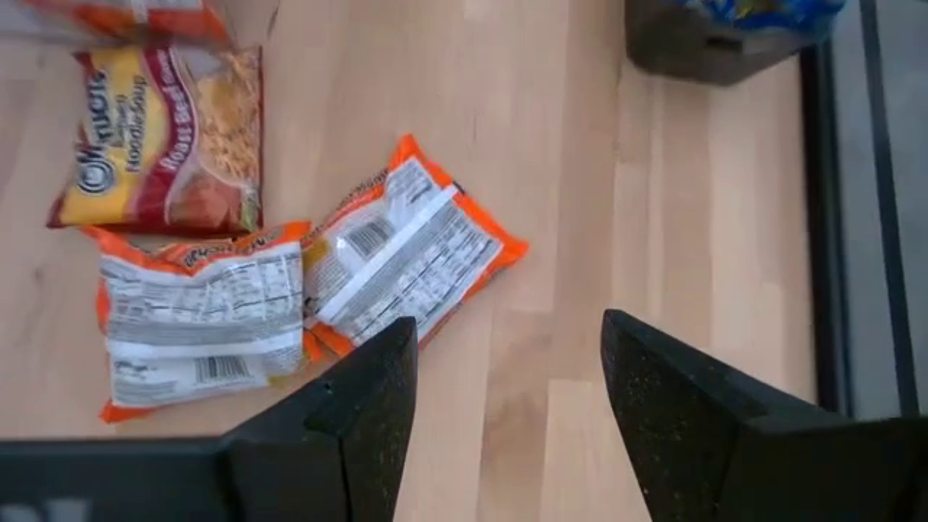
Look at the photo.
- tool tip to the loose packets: 0.208 m
